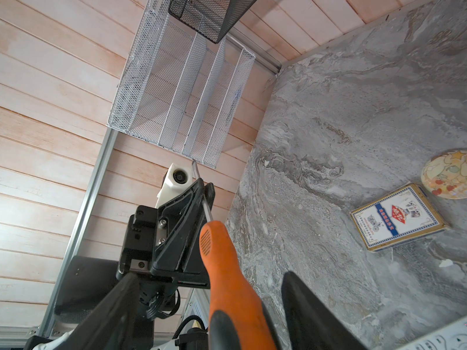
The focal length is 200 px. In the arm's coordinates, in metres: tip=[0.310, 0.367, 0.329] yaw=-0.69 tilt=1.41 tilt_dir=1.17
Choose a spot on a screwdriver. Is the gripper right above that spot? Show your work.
Screwdriver: at (242, 327)
Spot straight below the gripper: (216, 285)
Gap right in the image ≈ 0.017 m
Gap up in the image ≈ -0.017 m
Image right, in the arm's axes = (cos(yaw), sin(yaw)) = (cos(-0.69), sin(-0.69)) = (0.771, -0.637)
Image up, in the arm's axes = (-sin(yaw), cos(yaw)) = (0.637, 0.771)
Move = gap right * image right + gap up * image up = 0.017 * (0.771, -0.637) + (-0.017) * (0.637, 0.771) = (0.002, -0.024) m
Goal = tip + move = (0.310, 0.367) + (0.002, -0.024) = (0.312, 0.343) m
Distance to move = sqrt(0.002^2 + (-0.024)^2) = 0.024 m
Lined up (within 0.02 m)? 0.024 >= 0.02, so no
